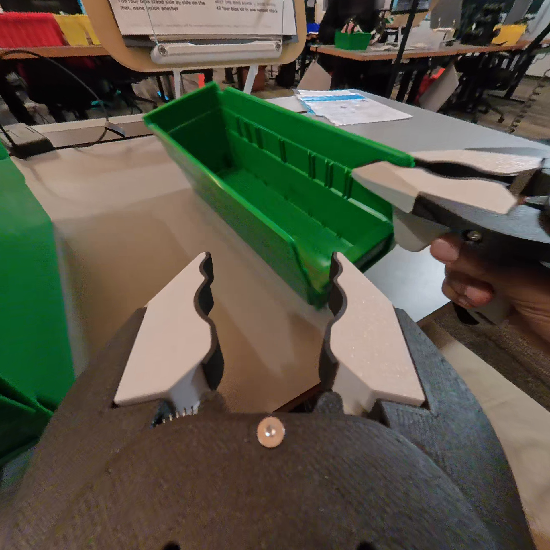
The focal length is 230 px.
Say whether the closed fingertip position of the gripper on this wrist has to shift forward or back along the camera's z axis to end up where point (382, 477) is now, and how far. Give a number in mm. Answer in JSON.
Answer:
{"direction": "back", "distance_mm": 109}

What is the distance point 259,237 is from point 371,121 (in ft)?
1.889

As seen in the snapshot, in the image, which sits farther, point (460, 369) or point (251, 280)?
point (460, 369)

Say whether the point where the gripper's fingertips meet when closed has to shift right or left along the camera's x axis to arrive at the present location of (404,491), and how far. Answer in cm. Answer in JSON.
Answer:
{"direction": "right", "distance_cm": 2.4}

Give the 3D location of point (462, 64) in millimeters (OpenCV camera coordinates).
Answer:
(2373, -2667, 2921)

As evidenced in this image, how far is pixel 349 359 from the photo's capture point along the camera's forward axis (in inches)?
2.78

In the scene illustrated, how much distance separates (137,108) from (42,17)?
2121mm

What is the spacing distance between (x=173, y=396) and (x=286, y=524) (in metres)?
0.038

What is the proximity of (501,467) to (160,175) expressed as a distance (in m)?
0.453

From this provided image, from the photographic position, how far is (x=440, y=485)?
1.69 inches

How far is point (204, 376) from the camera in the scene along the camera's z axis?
6.8cm

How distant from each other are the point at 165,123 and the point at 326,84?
279.3 cm

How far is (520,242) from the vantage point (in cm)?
10.2

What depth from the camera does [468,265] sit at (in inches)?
5.52

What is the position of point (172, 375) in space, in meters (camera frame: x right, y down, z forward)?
(-0.029, 0.029, 0.065)

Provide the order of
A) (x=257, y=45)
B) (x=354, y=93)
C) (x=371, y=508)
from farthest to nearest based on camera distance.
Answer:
(x=354, y=93), (x=257, y=45), (x=371, y=508)

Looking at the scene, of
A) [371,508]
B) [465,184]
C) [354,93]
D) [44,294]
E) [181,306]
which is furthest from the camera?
[354,93]

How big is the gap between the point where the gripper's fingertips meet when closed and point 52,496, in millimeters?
130

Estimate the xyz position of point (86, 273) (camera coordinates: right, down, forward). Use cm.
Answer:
(-19.3, -0.2, 23.6)

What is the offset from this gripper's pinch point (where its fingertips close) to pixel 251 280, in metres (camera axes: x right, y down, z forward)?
(-0.024, 0.020, 0.082)

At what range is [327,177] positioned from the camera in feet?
0.721

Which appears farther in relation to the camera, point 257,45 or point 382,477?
point 257,45

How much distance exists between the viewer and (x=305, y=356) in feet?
0.603

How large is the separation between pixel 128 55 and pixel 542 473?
65.8 cm

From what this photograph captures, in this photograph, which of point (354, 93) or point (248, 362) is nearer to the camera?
point (248, 362)

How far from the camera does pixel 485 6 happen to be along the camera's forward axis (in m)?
2.424

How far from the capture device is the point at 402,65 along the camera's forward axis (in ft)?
7.168
